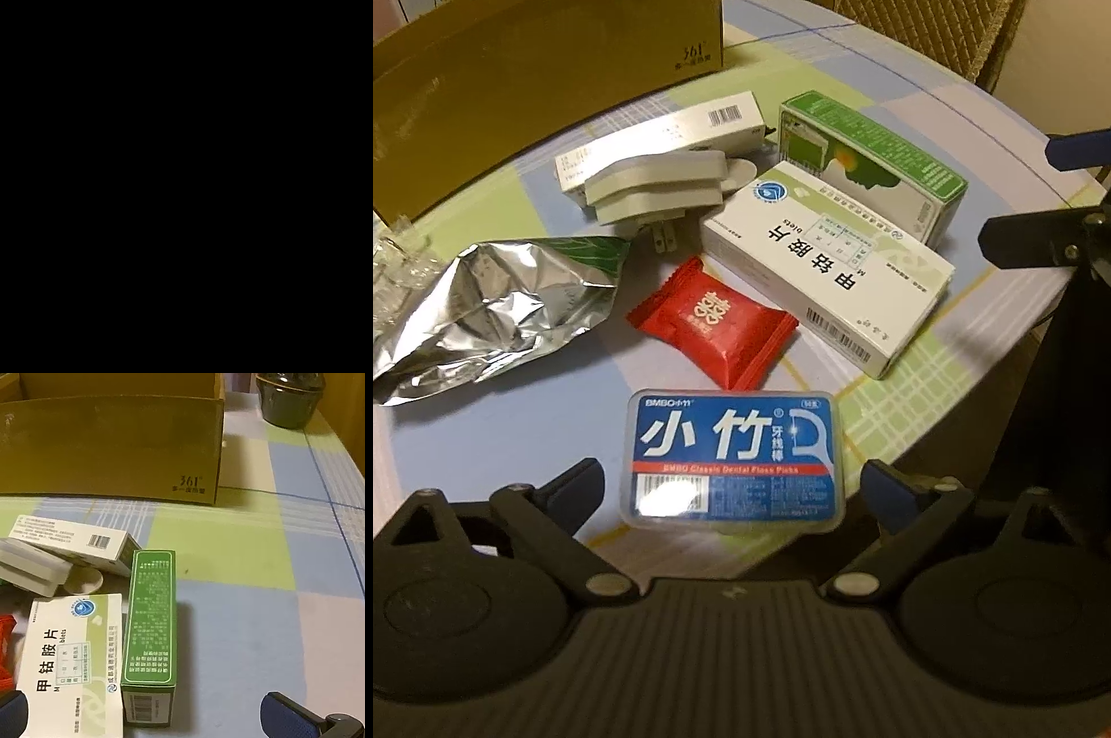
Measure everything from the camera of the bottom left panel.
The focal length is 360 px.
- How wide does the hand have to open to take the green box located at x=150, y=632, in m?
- About 0.031 m
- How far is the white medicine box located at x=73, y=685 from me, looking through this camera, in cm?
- About 22.4 cm
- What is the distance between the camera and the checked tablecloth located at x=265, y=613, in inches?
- About 11.5 in
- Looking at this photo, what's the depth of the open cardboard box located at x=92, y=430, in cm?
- About 34.7 cm
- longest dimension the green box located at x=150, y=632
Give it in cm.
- About 12.5 cm
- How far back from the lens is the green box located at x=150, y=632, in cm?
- About 21.2 cm
